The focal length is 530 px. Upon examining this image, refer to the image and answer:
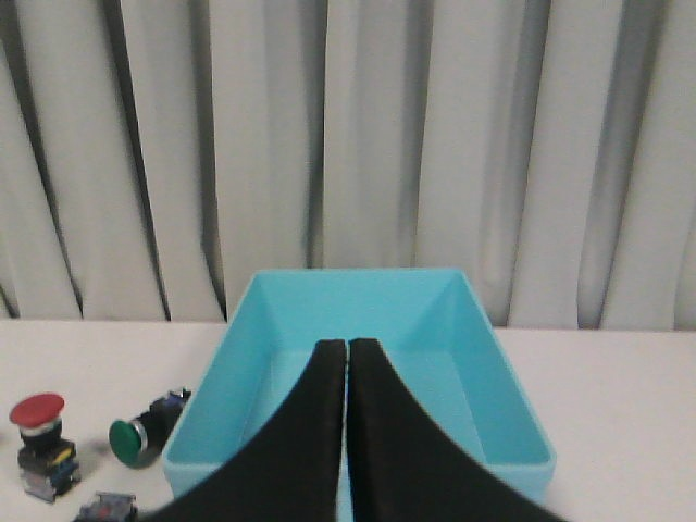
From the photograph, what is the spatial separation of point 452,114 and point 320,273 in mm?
224

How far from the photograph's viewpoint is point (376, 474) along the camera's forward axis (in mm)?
67

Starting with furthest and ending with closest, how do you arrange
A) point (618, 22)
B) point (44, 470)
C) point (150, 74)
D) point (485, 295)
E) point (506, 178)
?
point (485, 295) > point (506, 178) > point (150, 74) > point (618, 22) > point (44, 470)

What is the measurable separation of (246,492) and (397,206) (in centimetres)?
58.0

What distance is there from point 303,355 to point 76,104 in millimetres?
375

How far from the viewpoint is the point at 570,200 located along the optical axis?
0.612 m

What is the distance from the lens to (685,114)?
553mm

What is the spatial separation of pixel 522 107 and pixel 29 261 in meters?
0.615

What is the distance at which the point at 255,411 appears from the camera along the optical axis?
20.73 inches

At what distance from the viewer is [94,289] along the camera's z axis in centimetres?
70.0

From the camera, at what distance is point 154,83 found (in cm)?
57.8

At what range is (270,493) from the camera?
0.061 metres

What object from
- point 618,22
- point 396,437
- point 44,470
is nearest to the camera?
point 396,437

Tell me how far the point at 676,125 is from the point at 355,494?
0.605 metres

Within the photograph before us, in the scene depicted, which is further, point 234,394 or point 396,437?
point 234,394

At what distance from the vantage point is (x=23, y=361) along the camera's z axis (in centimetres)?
62.5

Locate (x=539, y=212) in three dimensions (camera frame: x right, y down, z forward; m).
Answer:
(0.226, -0.041, 0.621)

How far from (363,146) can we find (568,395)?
34.1 cm

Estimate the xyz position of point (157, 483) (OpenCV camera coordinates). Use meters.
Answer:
(-0.155, 0.194, 0.446)

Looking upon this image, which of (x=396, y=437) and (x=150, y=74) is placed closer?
(x=396, y=437)

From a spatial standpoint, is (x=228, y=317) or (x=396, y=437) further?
(x=228, y=317)

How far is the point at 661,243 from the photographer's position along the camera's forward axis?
2.029ft

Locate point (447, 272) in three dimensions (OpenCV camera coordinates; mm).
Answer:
(115, 27, 597)
